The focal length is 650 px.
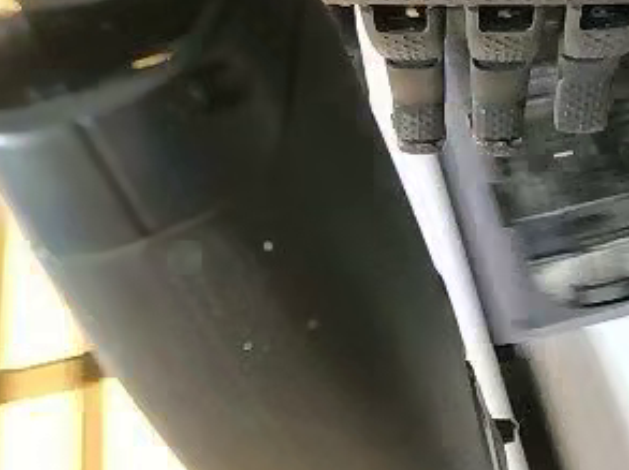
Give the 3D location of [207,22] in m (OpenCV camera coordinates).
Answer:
(-0.008, -0.016, 0.053)

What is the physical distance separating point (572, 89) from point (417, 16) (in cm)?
5.0

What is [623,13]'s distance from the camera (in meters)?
0.117

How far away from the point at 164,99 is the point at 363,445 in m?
0.041

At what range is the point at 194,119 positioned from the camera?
53mm

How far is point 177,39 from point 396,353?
0.036 meters

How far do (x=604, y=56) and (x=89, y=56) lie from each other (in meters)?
0.120

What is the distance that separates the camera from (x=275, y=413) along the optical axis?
0.067 metres

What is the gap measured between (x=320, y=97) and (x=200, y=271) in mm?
19

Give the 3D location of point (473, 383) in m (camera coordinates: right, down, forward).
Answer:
(0.022, 0.021, 0.090)

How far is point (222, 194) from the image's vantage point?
55 mm

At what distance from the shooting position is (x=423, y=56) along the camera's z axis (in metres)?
0.151

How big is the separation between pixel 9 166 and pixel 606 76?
0.438 ft

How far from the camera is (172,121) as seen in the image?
53 millimetres

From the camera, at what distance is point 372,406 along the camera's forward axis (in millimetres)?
69

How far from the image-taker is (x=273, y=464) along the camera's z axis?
0.071m

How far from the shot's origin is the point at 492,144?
19.0 cm

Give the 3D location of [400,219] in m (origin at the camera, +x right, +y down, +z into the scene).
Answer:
(0.009, -0.002, 0.068)
